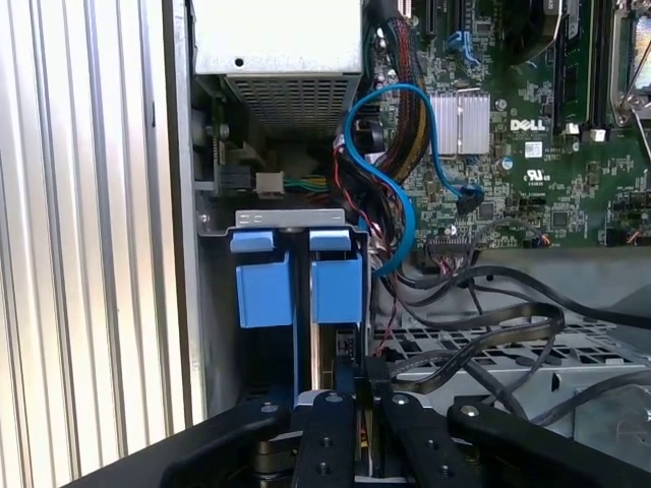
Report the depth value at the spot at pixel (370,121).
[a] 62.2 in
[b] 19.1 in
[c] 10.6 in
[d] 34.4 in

c

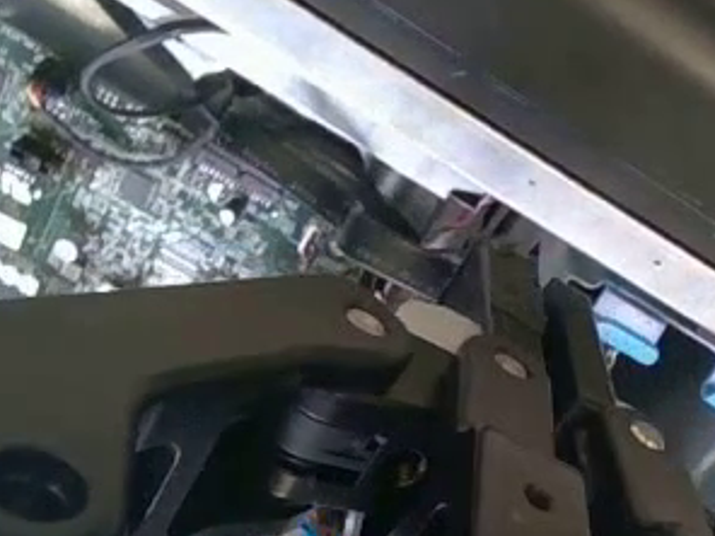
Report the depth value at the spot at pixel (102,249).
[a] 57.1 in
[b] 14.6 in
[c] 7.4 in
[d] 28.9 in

b

